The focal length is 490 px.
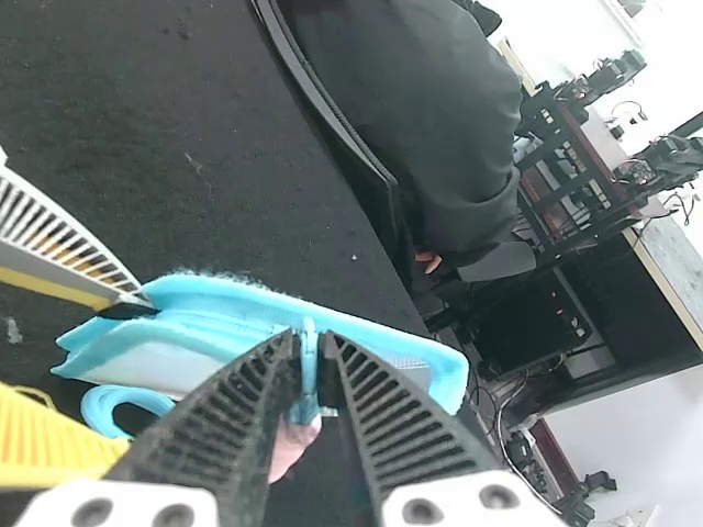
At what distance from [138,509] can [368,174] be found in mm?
523

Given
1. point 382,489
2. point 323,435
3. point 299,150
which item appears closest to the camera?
point 382,489

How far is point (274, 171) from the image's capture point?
488 mm

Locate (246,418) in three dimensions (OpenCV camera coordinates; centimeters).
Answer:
(-2.2, 2.9, 9.4)

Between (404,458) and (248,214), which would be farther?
(248,214)

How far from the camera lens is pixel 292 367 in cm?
12.5

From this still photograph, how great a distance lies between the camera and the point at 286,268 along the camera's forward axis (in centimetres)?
43.9

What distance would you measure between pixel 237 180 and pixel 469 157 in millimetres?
295

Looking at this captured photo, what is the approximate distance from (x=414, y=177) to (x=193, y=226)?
30.5 centimetres

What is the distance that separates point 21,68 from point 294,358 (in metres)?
0.393

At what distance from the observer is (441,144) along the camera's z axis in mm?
600

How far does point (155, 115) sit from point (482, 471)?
1.433 ft

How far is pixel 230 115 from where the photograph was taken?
0.490m

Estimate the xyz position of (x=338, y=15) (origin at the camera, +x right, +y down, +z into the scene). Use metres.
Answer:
(-0.026, -0.291, 0.583)

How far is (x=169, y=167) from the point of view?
1.369 ft

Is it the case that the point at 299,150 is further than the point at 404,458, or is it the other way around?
the point at 299,150

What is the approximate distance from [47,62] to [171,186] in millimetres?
137

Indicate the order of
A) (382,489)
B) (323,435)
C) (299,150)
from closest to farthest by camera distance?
1. (382,489)
2. (323,435)
3. (299,150)

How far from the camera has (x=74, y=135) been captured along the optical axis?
37.9 centimetres

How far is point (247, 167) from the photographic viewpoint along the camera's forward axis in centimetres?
47.0

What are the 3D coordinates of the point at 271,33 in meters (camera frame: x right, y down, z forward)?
(-0.105, -0.271, 0.585)

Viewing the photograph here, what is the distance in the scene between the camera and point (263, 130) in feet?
1.666
